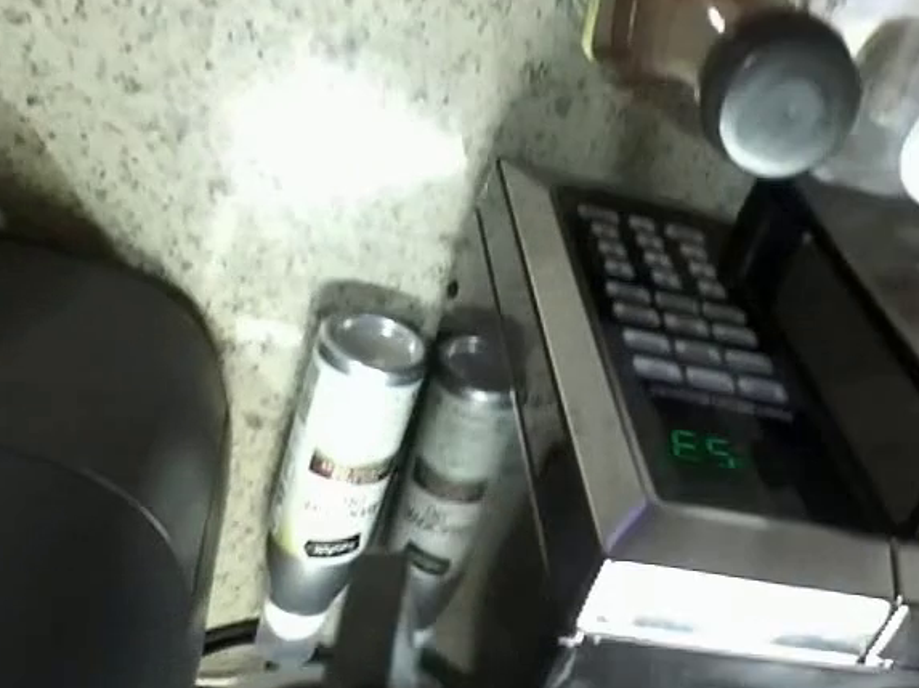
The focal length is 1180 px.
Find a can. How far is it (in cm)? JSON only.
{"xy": [366, 363], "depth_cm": 54.0}
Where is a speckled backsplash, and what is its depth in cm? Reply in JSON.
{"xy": [246, 77], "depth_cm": 49.4}
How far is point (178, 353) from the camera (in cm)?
51.3
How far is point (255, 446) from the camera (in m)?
0.61
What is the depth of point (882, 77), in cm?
35.2
